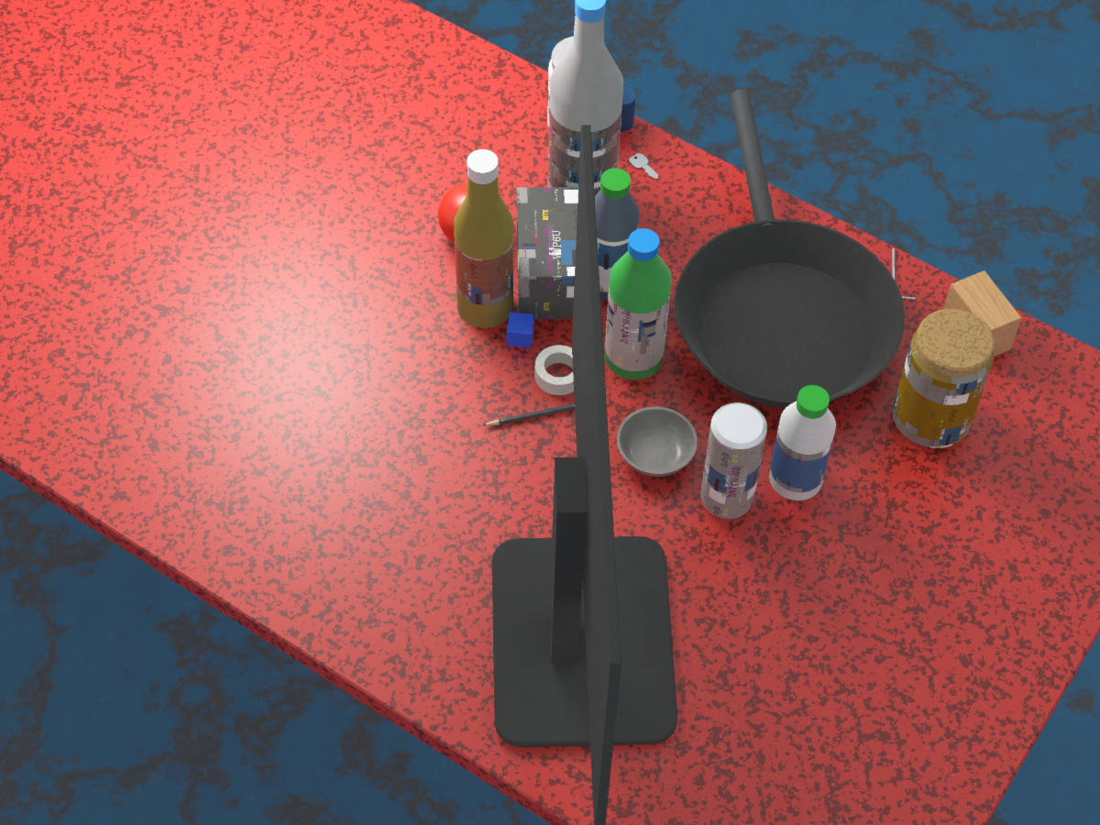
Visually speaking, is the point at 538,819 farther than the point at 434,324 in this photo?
Yes

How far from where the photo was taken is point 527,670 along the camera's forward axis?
186.8 cm

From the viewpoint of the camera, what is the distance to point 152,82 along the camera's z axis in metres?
2.297

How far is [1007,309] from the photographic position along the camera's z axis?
81.09 inches

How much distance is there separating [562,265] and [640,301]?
0.438ft

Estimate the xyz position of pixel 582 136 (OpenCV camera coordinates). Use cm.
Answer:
(2.7, -23.1, 166.4)

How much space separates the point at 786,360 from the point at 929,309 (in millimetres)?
174

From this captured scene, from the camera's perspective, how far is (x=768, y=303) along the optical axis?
6.969 ft

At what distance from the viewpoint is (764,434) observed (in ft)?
6.159

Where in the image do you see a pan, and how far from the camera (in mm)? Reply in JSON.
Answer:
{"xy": [786, 300], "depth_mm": 2127}

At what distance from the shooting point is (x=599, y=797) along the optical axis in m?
1.578

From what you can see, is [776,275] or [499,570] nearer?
[499,570]

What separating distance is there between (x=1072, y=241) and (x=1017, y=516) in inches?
53.27

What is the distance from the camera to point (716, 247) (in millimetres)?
2124

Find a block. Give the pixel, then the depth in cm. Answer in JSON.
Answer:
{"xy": [987, 307], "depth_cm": 206.1}

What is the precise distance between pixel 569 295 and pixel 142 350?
451mm

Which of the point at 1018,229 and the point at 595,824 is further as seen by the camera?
the point at 1018,229

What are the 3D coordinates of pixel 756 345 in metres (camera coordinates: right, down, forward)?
(0.218, -0.071, 2.093)

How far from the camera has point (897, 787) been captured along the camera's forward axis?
181.8 centimetres
